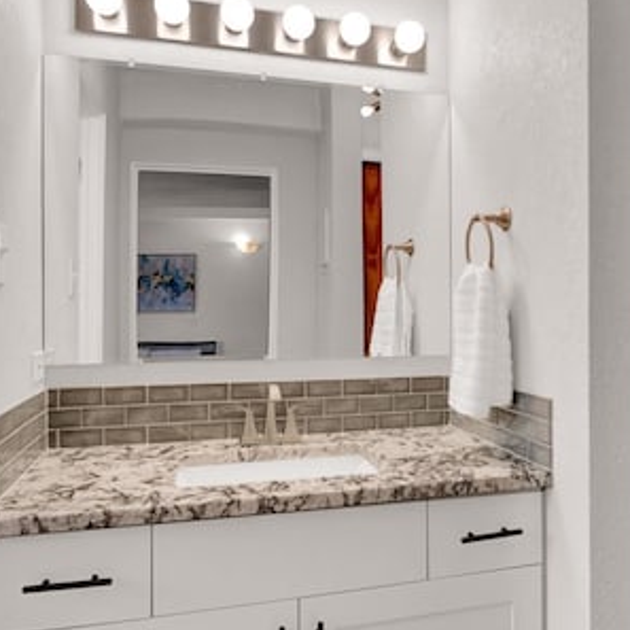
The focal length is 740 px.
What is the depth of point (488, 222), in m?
2.016
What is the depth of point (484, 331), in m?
1.877
